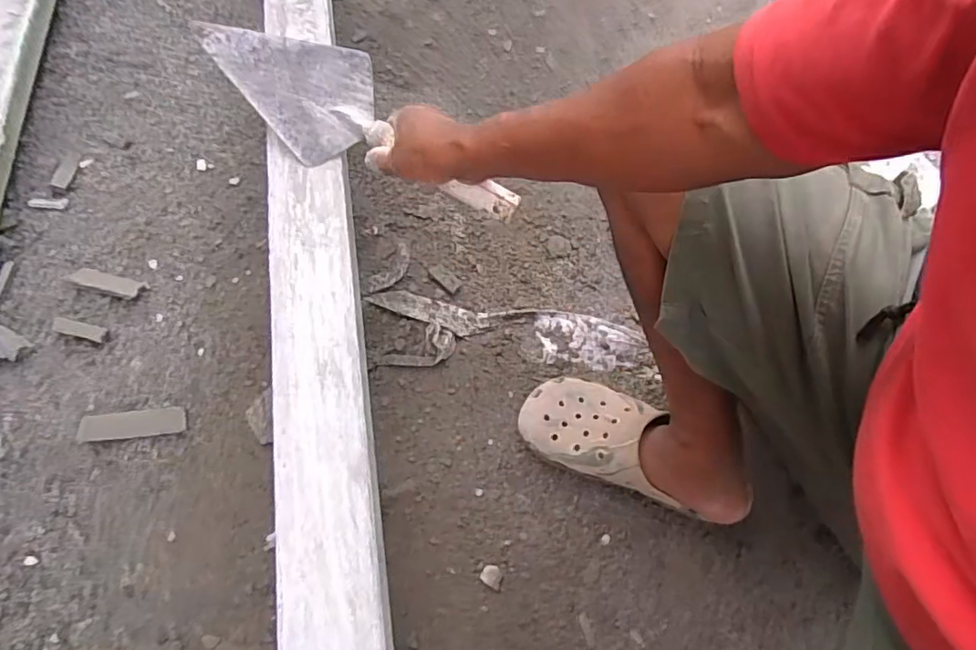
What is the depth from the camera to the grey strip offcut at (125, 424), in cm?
65.4
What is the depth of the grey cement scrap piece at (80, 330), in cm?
68.9
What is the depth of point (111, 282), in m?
0.717
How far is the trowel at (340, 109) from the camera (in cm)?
58.8
